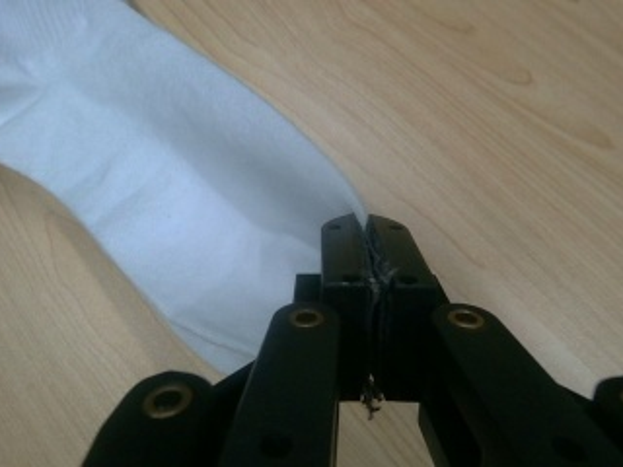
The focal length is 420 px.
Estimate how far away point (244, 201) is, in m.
0.186
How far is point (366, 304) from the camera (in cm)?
8.0
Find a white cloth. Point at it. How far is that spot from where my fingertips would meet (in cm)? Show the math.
Where the fingertips would meet: at (352, 257), depth: about 11.2 cm
White cloth: at (199, 187), depth: about 19.1 cm
Forward = object depth - fingertip depth = 19.1 - 11.2 = 7.9 cm
Right of the fingertips: about -6.2 cm
Down from the fingertips: about -2.7 cm
Total distance = sqrt(forward^2 + right^2 + down^2) = sqrt(7.9^2 + (-6.2)^2 + (-2.7)^2) = 10.4 cm
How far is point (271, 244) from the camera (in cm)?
18.3
